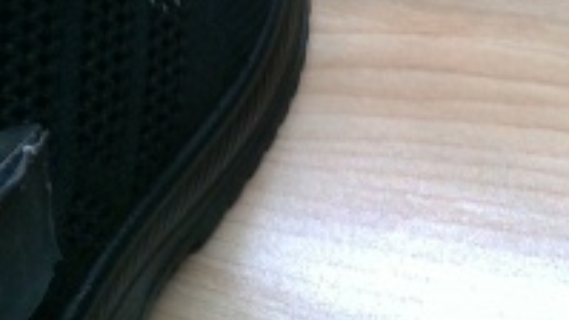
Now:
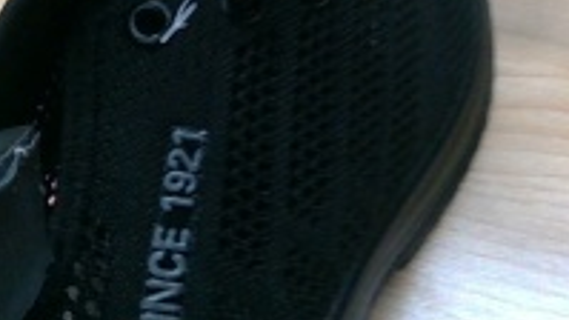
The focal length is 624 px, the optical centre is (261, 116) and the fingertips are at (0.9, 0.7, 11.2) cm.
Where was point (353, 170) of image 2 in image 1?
[85, 150]
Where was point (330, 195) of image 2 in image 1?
[50, 182]
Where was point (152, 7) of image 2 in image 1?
out of view
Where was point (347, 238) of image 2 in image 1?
[76, 230]
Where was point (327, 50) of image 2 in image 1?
[45, 10]
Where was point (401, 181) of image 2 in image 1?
[164, 158]
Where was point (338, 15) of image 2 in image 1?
out of view
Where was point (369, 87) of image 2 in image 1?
[109, 53]
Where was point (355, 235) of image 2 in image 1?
[90, 225]
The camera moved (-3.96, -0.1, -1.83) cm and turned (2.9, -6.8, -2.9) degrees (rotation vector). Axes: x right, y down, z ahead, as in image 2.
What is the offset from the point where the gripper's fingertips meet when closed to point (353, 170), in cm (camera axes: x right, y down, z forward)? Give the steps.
Match in image 1: (85, 150)
Lens distortion: small
Without the rotation = (85, 150) rotated by (-2.9, 6.8, 2.9) degrees = (160, 174)
Disparity in x = 160 - 353 = -193 px
Pixels from centre = 160 - 261 = -101 px
Depth = (focal length × move right - pixels from centre × move ahead) / disparity = (624 × (-3.96) - (-101) × (-1.83)) / (-193) = (-2471.04 - 184.83) / (-193) = -2655.87 / (-193) = 13.8 cm
Right of the camera = (x - centre x) × depth / focal length = (353 - 261) × 13.8 / 624 = 2.0 cm
Down from the camera = (y - centre y) × depth / focal length = (170 - 116) × 13.8 / 624 = 1.2 cm
Offset = (right, down, depth) - fingertips = (2.0, 1.2, 13.8) - (0.9, 0.7, 11.2) = (1.1, 0.5, 2.6) cm
Would closing now pinch that exact spot? no
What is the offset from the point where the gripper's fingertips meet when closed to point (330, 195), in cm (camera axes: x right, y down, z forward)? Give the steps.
Match in image 1: (50, 182)
Lens distortion: small
Without the rotation = (50, 182) rotated by (-2.9, 6.8, 2.9) degrees = (125, 203)
Disparity in x = 125 - 330 = -205 px
Pixels from centre = 125 - 261 = -136 px
Depth = (focal length × move right - pixels from centre × move ahead) / disparity = (624 × (-3.96) - (-136) × (-1.83)) / (-205) = (-2471.04 - 248.88) / (-205) = -2719.92 / (-205) = 13.3 cm
Right of the camera = (x - centre x) × depth / focal length = (330 - 261) × 13.3 / 624 = 1.5 cm
Down from the camera = (y - centre y) × depth / focal length = (195 - 116) × 13.3 / 624 = 1.7 cm
Offset = (right, down, depth) - fingertips = (1.5, 1.7, 13.3) - (0.9, 0.7, 11.2) = (0.6, 1.0, 2.1) cm
Would closing now pinch that exact spot? no
